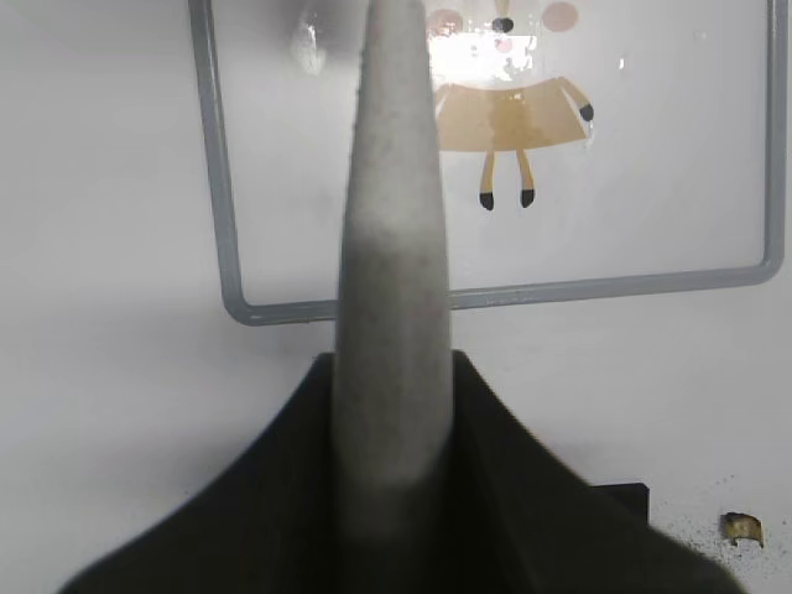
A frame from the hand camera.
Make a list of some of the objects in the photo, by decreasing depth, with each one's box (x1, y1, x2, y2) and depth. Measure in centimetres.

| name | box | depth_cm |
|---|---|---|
| small brown fragment | [721, 512, 764, 548] | 26.3 |
| black plastic part | [594, 483, 650, 522] | 26.0 |
| white cutting board | [214, 0, 768, 304] | 23.6 |

